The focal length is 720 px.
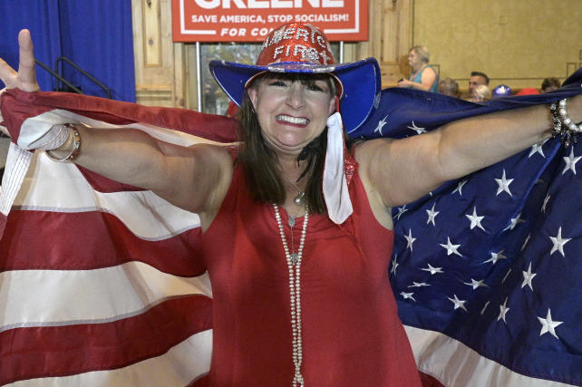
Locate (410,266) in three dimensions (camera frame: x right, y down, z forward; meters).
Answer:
(0.33, 0.20, 1.95)

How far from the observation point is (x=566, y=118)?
1.44 m

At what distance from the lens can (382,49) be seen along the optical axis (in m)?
9.67

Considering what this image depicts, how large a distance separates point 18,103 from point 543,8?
960 centimetres

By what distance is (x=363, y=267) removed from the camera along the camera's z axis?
1574mm

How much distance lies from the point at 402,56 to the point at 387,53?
21 centimetres

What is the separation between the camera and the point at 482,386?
1.72 meters

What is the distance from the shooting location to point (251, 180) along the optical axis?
64.2 inches

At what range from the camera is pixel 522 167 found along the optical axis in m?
1.72

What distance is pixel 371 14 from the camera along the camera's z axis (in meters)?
9.60

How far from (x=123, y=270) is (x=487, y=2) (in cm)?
897

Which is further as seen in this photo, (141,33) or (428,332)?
(141,33)

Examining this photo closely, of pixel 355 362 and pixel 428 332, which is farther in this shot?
pixel 428 332

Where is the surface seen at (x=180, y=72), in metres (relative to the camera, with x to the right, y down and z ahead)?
(-1.46, -1.60, 9.60)

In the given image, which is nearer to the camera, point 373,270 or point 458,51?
point 373,270

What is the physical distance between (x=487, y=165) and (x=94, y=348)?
104cm

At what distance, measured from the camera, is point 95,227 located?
69.4 inches

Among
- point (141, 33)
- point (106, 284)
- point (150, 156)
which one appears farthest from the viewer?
point (141, 33)

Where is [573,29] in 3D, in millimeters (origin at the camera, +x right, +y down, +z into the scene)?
(3884, -2256, 9868)

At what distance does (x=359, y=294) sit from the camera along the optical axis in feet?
5.16

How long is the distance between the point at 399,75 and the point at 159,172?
8.47 meters

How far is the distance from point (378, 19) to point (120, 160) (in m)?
8.60

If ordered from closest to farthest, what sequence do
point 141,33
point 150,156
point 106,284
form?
point 150,156 < point 106,284 < point 141,33
